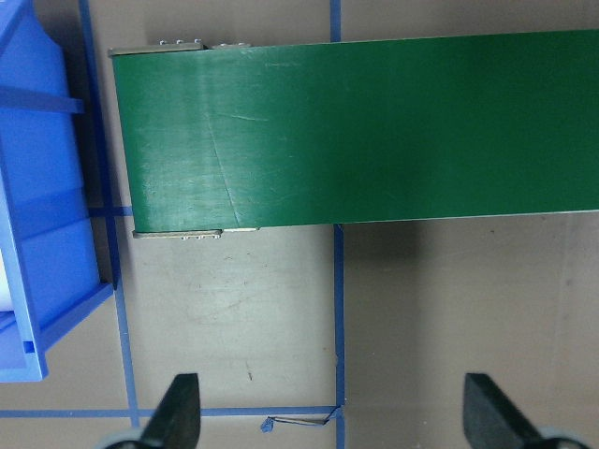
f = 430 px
In the left-right direction, the blue bin at 51,287 is displaced from the claw by two hundred thirty-two millimetres to the left.
Projected onto the approach axis, the distance from the fingertips to the blue bin at 51,287 comes to two hundred thirteen millimetres.
